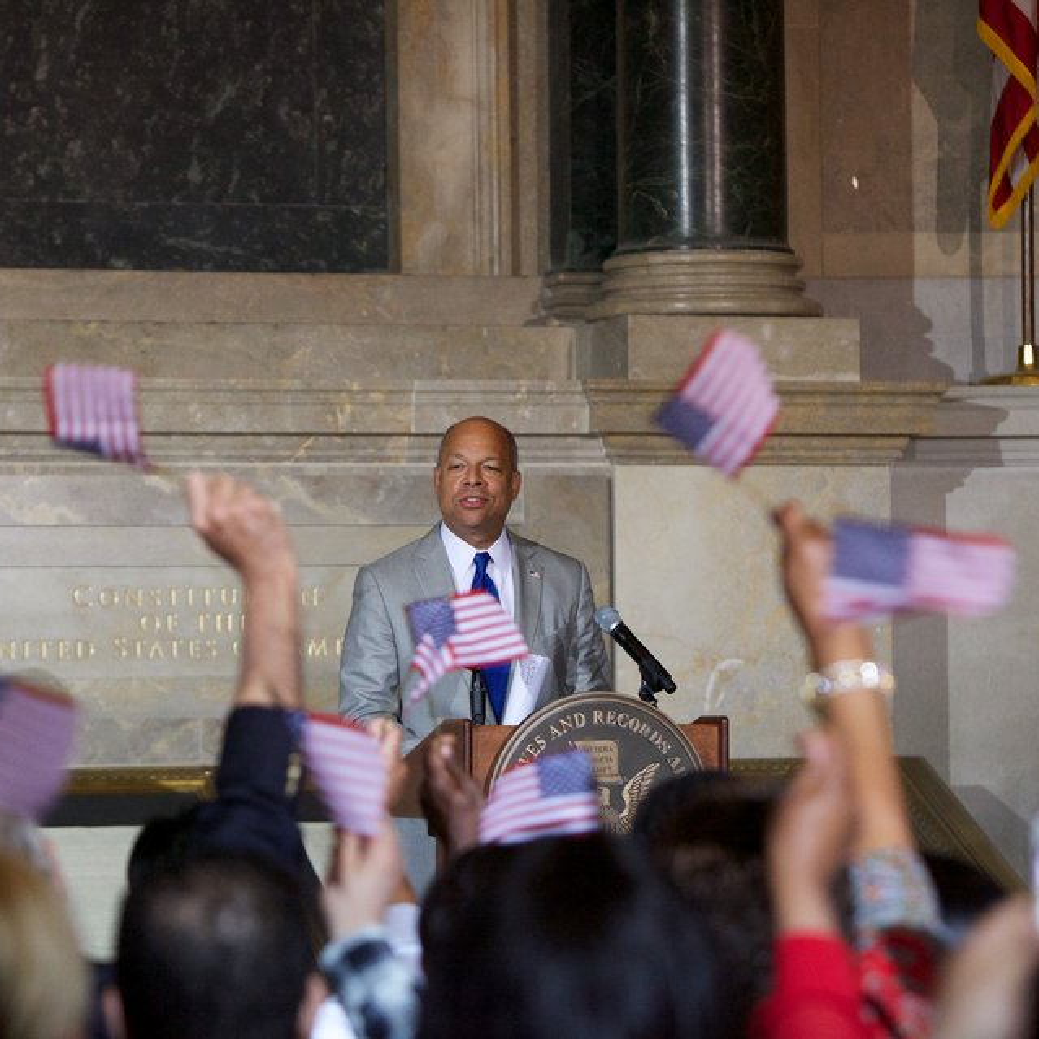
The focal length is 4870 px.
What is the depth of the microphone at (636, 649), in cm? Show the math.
Edge pixels: (599, 608), (655, 701)
True size parallel to the image plane ≈ 27.6 cm
Size in pixels = √((655 - 599)² + (701 - 608)²) = 109 px
Distance from the camera = focal length · true size / size in pixels = 4870 · 27.6 / 109 = 1233.1 cm
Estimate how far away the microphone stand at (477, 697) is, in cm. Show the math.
Edge pixels: (476, 670), (479, 725)
True size parallel to the image plane ≈ 15.2 cm
Size in pixels = √((479 - 476)² + (725 - 670)²) = 55 px
Distance from the camera = focal length · true size / size in pixels = 4870 · 15.2 / 55 = 1345.9 cm
